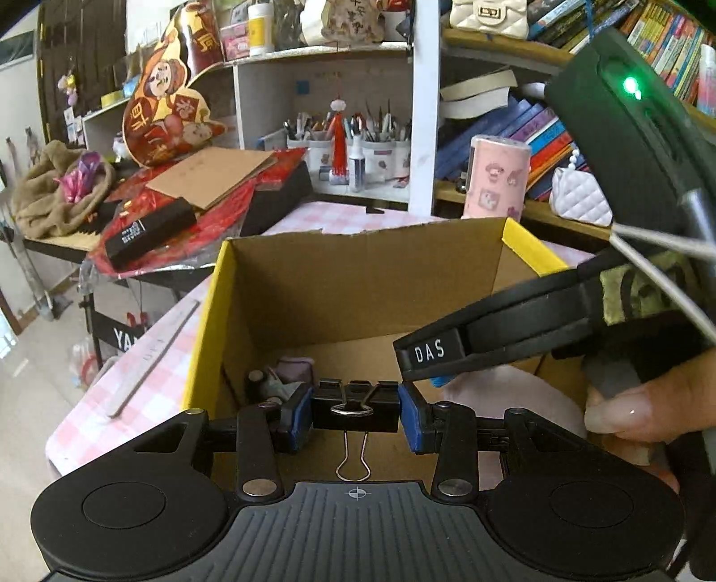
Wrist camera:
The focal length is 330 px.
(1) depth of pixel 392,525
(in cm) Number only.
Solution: 5.0
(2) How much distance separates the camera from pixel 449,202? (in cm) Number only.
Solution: 58.2
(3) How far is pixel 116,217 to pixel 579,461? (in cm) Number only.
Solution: 76.5
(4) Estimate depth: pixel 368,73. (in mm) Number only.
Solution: 699
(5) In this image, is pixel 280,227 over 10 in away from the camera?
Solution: yes
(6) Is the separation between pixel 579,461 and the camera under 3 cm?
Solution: no
